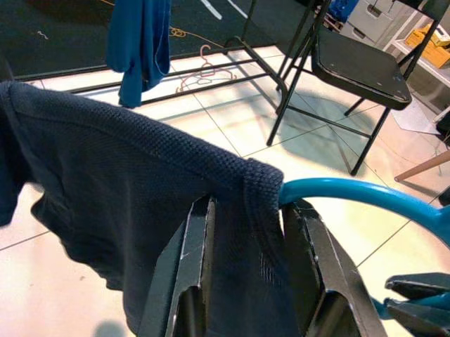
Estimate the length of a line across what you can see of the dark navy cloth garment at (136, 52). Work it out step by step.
True size ≈ 16.6 cm
Edges: (107, 52), (169, 54)
Apparent size = √((169 - 107)² + (54 - 52)²) = 62 px
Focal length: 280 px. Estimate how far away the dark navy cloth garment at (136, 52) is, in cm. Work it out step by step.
Depth = focal length · true size / apparent size = 280 · 16.6 / 62 = 75.0 cm
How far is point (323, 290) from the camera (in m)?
0.067
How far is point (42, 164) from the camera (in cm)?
17.3
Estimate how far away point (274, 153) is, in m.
1.112
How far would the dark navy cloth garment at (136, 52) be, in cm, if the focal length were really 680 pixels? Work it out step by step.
Depth = focal length · true size / apparent size = 680 · 16.6 / 62 = 182.1 cm
